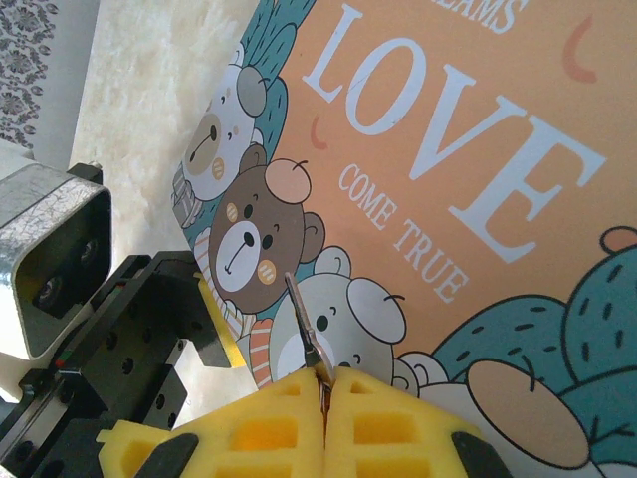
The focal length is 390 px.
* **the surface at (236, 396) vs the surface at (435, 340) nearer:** surface at (435, 340)
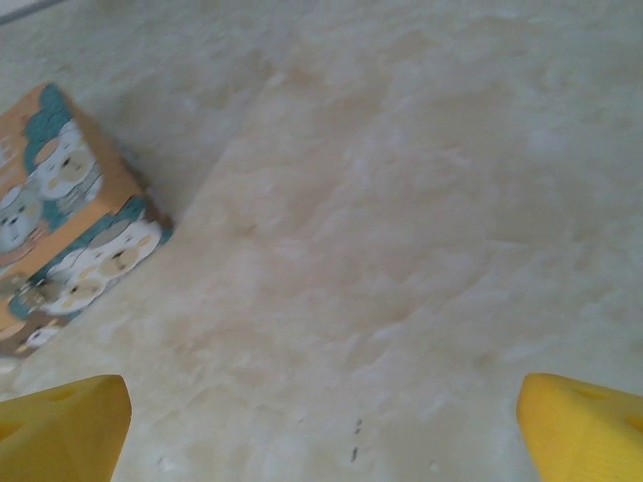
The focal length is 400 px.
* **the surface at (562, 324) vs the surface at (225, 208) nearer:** surface at (562, 324)
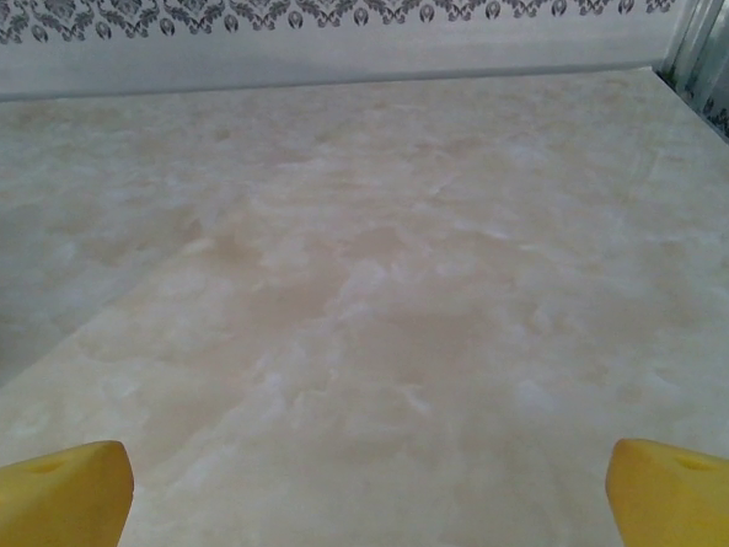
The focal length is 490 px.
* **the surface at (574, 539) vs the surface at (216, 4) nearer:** surface at (574, 539)
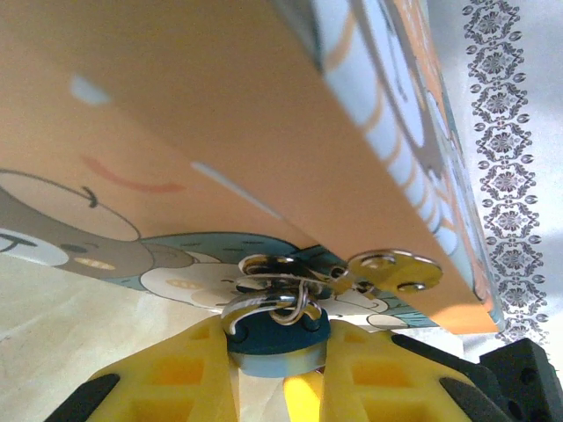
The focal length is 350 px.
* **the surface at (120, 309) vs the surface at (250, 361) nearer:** surface at (250, 361)
